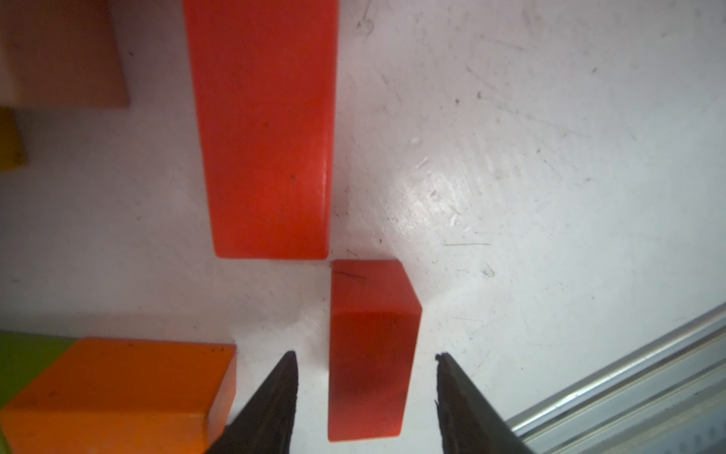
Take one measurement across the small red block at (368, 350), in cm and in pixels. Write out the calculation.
Actual span ≈ 2.9 cm
Edge pixels: (330, 350), (415, 352)
Span in the image = √((415 - 330)² + (352 - 350)²) = 85 px
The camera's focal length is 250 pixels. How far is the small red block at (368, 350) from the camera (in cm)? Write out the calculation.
Distance from the camera = focal length × actual span / span in the image = 250 × 2.9 / 85 = 8.5 cm
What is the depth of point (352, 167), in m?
0.09
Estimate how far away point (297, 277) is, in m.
0.10
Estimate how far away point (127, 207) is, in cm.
8.8
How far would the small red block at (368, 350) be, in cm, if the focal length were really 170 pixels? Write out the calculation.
Distance from the camera = focal length × actual span / span in the image = 170 × 2.9 / 85 = 5.8 cm
